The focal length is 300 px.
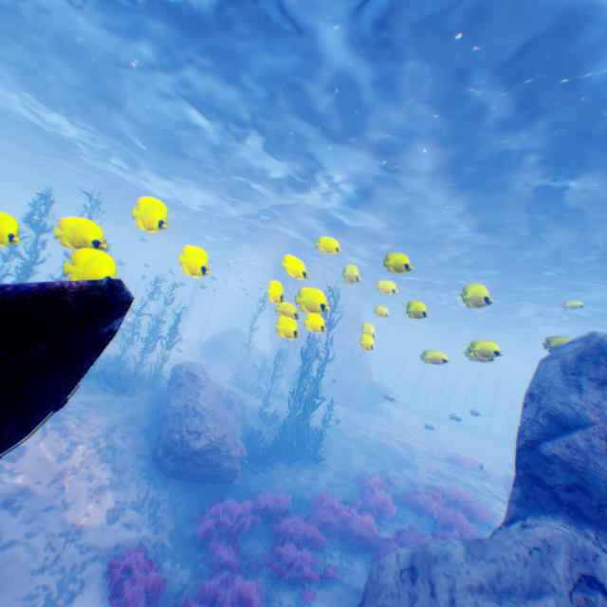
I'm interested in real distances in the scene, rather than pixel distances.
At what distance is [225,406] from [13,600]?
9761mm

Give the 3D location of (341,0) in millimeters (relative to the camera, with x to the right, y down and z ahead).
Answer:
(961, -7578, 7590)

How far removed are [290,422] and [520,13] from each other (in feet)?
57.7

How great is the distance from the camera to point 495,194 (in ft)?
42.1

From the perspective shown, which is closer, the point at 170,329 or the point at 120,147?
the point at 170,329

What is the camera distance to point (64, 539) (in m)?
6.91

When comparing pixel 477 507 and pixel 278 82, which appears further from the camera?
pixel 477 507

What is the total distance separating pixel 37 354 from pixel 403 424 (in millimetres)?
31598

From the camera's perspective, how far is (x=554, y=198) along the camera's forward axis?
12.0 m

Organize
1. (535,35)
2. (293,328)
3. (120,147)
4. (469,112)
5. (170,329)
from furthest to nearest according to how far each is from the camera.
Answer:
(120,147)
(170,329)
(469,112)
(535,35)
(293,328)

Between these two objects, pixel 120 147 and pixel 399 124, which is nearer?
pixel 399 124

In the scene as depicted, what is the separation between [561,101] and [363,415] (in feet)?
79.0

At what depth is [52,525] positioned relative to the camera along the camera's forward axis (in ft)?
22.9

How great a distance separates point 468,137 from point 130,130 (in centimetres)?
1701

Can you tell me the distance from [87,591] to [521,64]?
15.9 metres

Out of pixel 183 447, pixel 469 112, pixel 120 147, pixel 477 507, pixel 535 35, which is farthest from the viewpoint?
pixel 120 147

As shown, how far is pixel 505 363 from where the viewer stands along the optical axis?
59.8 meters

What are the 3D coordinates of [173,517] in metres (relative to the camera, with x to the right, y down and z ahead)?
(-3.99, 6.54, 9.28)

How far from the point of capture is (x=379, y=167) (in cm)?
1341

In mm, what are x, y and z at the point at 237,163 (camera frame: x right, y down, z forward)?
(-3648, -7742, 16797)

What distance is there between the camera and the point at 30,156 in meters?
26.0

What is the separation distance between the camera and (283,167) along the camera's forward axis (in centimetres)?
1577

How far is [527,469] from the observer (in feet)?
20.1
